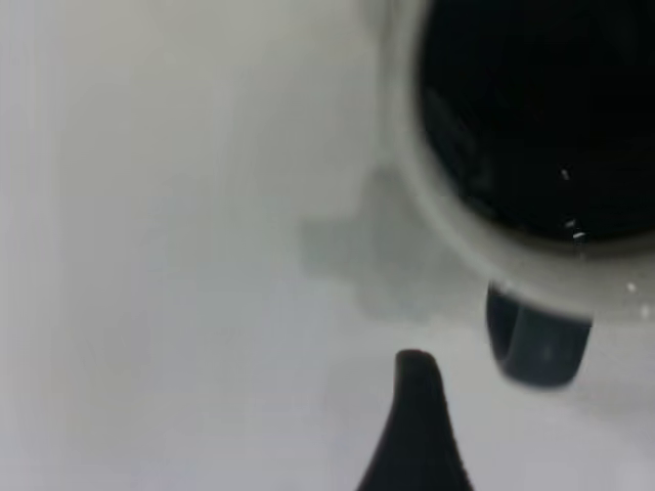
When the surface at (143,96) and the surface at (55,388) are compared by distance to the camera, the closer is the surface at (143,96).
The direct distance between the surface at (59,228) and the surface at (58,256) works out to 0.027 m.
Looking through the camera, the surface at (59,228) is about 0.573 m away.
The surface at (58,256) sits 0.582 m from the camera.
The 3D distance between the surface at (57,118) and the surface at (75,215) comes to 0.086 m.
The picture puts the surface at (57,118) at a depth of 0.539 m.
